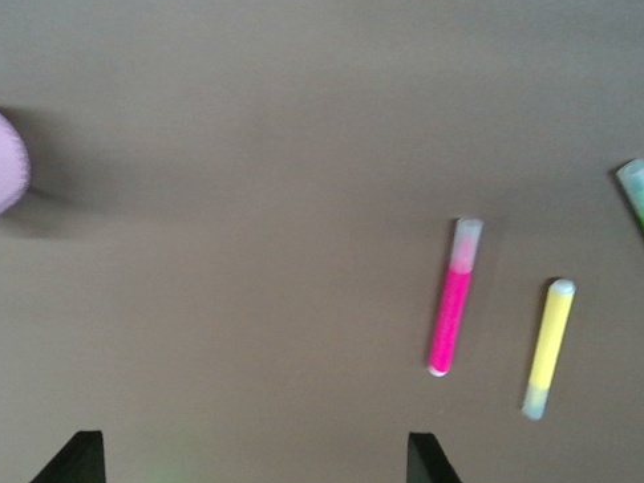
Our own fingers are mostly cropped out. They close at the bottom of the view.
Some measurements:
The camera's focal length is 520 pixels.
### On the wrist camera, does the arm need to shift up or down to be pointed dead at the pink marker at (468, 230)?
Up

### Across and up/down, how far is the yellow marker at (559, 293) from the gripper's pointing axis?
Right by 19.9cm; up by 2.8cm

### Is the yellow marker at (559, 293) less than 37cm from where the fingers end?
Yes

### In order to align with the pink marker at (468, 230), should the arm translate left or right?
Right

